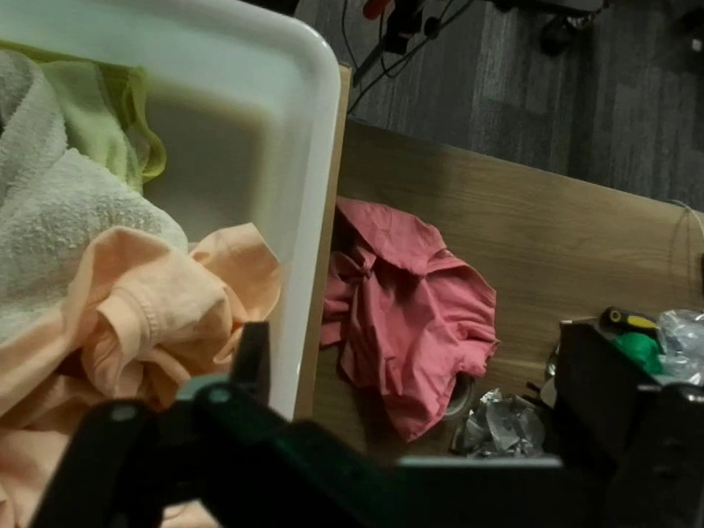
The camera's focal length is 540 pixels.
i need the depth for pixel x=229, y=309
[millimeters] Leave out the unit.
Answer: 292
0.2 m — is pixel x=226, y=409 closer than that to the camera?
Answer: Yes
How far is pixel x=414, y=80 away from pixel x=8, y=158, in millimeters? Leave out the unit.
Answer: 1471
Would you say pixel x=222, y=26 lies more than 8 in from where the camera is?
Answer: Yes
